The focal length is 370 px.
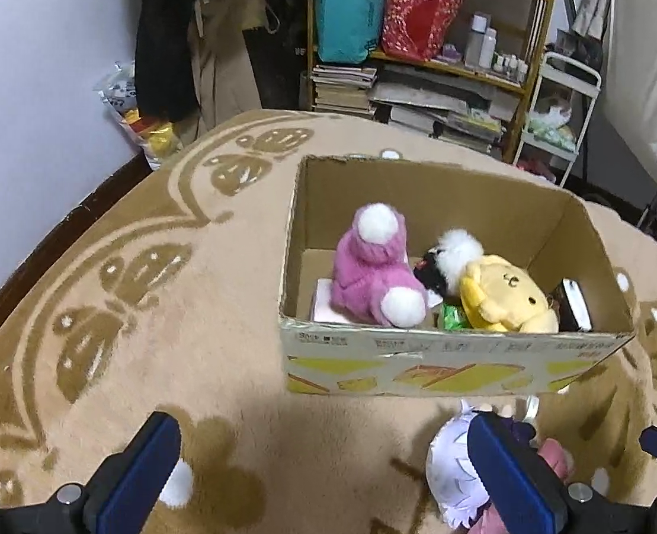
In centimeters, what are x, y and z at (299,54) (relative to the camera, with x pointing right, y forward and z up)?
(-9.4, 108.5, 72.3)

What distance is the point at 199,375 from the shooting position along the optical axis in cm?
26.9

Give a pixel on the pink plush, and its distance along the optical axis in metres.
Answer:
(371, 270), 0.189 metres

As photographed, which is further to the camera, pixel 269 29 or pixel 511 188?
pixel 269 29

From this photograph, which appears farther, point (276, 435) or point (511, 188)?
point (511, 188)

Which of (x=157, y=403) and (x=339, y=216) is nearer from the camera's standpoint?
(x=157, y=403)

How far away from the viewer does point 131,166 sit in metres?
1.196

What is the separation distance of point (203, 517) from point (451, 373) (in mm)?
195

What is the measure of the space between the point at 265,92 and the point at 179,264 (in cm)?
95.7

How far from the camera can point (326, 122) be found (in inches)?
22.34

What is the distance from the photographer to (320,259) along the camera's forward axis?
1.111 ft

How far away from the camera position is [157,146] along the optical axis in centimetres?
107.3

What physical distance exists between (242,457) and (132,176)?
4.219ft

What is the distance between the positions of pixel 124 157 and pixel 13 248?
515mm

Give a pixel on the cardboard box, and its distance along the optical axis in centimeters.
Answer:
[448,371], 22.1 centimeters

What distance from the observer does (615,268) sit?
362 millimetres

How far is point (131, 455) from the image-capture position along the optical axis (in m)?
0.074

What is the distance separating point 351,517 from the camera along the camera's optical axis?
8.08 inches

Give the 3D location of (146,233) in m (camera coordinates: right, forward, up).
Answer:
(-0.211, 0.389, 0.044)
